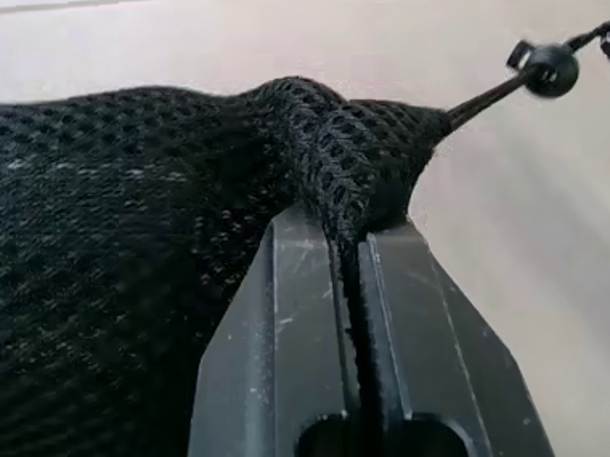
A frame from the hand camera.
[INFO] the spot at pixel (281, 236) distance from viewpoint (m): 0.076
[INFO] the spot at pixel (37, 29)/the spot at pixel (381, 234) closer to camera: spot at pixel (381, 234)
[INFO] distance between the spot at pixel (408, 239) and the spot at pixel (294, 167) (m): 0.027
